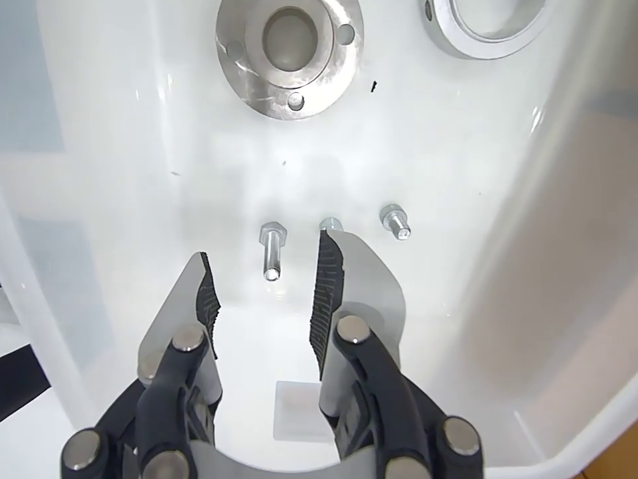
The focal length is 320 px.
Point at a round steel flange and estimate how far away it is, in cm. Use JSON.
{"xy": [290, 49], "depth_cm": 11.1}
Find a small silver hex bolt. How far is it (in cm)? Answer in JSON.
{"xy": [272, 251], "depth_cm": 16.5}
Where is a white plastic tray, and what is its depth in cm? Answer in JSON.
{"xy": [14, 185], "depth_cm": 6.7}
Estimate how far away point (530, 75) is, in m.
0.130
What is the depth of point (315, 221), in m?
0.172
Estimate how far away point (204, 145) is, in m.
0.151
